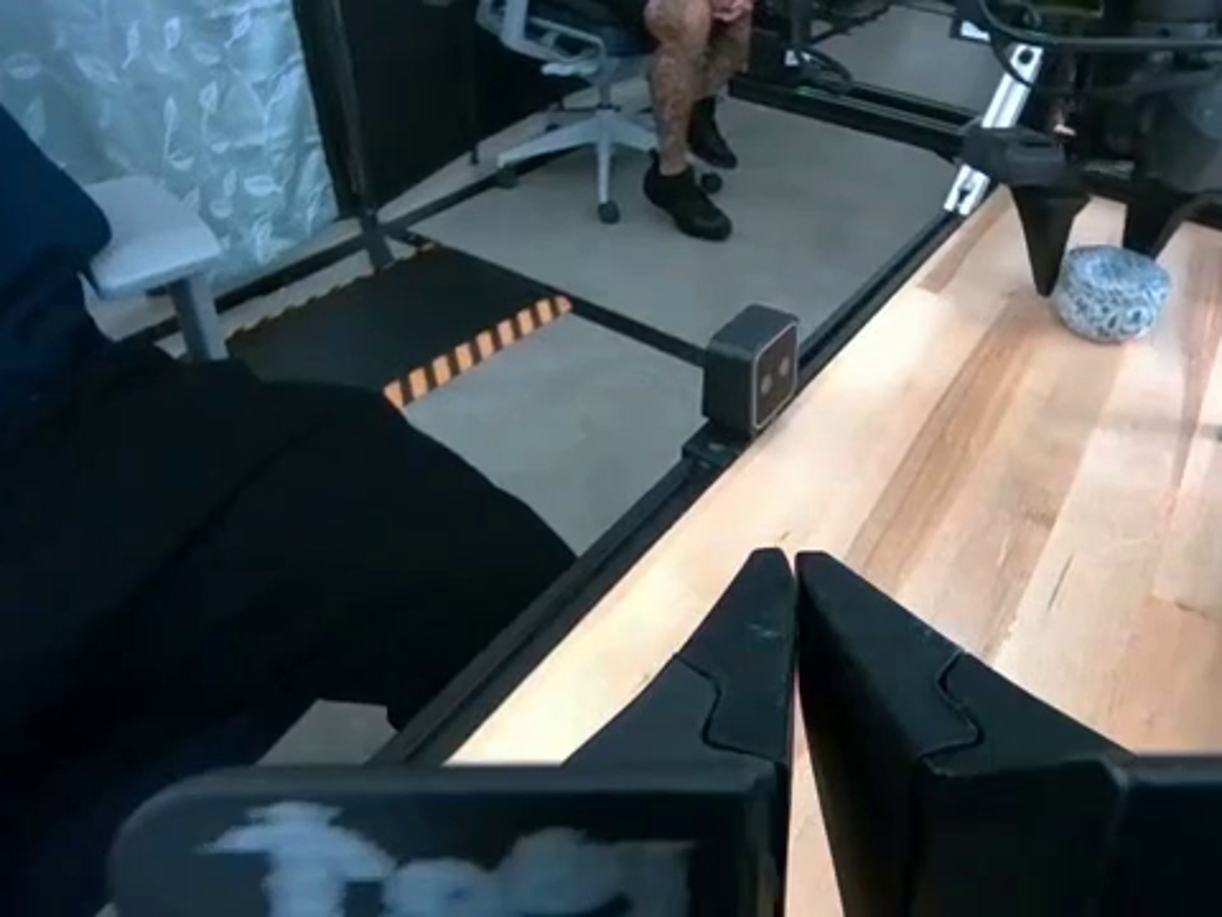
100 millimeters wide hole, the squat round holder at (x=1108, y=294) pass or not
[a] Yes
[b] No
[a]
